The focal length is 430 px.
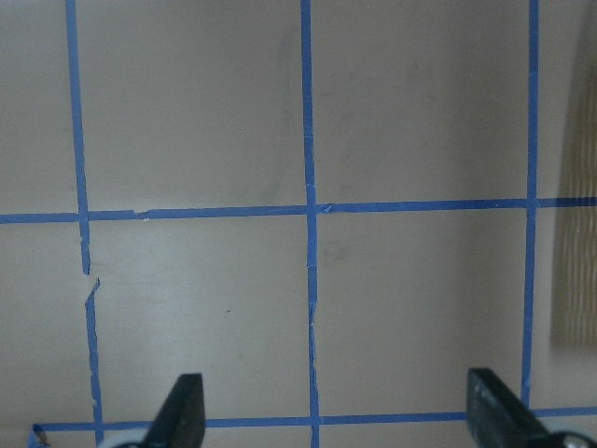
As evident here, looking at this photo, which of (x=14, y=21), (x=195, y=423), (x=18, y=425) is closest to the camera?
(x=195, y=423)

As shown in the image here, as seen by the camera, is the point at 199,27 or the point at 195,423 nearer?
the point at 195,423

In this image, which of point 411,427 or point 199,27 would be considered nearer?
point 199,27

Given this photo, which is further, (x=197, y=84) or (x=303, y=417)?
(x=303, y=417)

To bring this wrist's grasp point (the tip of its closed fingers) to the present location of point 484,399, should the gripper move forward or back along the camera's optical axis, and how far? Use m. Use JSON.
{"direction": "back", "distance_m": 0.029}

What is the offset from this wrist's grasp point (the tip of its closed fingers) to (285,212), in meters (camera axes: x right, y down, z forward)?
(-0.027, -0.070, 0.306)

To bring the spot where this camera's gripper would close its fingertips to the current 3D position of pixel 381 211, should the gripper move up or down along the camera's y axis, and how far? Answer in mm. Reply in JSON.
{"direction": "up", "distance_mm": 71}

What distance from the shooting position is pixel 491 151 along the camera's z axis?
461mm

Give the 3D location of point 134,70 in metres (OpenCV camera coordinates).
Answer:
(-0.172, -0.159, 0.450)

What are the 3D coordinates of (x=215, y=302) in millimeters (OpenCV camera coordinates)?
(-94, 86, 476)

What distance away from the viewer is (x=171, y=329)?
47.9 centimetres

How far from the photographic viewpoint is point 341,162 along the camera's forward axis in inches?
18.17

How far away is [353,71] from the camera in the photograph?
1.481ft

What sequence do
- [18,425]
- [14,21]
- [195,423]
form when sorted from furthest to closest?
[18,425] > [14,21] > [195,423]

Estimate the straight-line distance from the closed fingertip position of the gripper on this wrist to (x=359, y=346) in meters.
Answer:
0.34

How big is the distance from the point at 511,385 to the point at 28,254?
1.816 feet

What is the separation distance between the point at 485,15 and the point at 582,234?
25.6 centimetres

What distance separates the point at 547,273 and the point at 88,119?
1.706ft

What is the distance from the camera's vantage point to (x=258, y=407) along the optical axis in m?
0.49

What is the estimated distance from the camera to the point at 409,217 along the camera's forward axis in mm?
468

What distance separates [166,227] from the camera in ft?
1.53

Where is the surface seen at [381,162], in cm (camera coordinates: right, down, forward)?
(8.6, -6.5, 46.2)

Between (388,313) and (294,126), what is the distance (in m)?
0.23

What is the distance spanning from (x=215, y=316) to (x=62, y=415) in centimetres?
21.0

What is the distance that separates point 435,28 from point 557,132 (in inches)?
6.69

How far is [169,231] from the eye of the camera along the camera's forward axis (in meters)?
0.47

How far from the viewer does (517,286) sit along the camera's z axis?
47.6 cm
